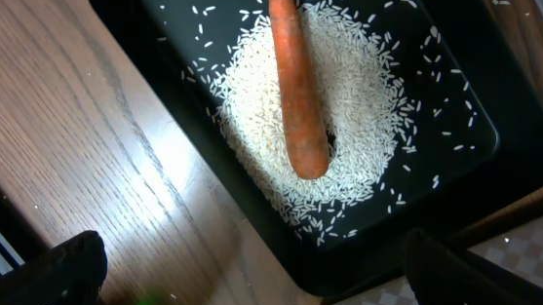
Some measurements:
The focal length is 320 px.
do i go right to grab the black tray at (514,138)? (Y/N)
Y.
Is the carrot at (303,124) left or right of the gripper, and by how much in m?
Right 0.035 meters.
What's the z-distance of the carrot from the camera in m?
0.206 meters.
